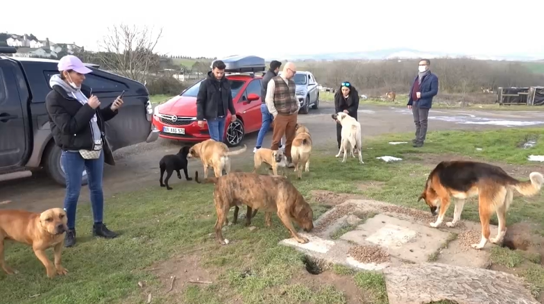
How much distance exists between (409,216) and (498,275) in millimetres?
1673

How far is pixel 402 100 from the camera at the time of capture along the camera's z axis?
3106 cm

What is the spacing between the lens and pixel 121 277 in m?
3.69

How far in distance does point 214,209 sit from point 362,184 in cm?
271

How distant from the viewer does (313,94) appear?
1862cm

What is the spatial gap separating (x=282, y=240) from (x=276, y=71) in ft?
15.5

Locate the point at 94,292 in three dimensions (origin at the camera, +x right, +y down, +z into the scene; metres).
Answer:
(-1.59, 1.26, 3.45)

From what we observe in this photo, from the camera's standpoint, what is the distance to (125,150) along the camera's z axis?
9789 millimetres

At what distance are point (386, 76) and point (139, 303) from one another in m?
49.7

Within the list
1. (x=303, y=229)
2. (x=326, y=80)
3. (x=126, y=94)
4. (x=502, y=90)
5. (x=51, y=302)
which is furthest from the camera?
(x=326, y=80)

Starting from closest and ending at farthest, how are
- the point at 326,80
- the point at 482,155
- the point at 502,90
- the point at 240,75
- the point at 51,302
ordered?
1. the point at 51,302
2. the point at 482,155
3. the point at 240,75
4. the point at 502,90
5. the point at 326,80

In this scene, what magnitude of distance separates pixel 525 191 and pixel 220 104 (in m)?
4.94

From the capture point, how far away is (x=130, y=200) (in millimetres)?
6113

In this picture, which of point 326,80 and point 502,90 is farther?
point 326,80

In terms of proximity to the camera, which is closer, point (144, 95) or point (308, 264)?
point (308, 264)

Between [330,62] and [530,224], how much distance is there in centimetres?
5799

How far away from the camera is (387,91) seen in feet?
145

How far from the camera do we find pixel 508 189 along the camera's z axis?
3906 millimetres

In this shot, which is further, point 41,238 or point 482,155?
point 482,155

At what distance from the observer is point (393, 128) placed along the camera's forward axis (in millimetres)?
14164

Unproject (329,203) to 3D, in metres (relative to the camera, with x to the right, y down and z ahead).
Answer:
(0.84, 0.75, 5.56)

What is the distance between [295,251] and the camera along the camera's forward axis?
398cm

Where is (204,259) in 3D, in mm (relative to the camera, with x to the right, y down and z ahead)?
(-707, 1120, 4027)
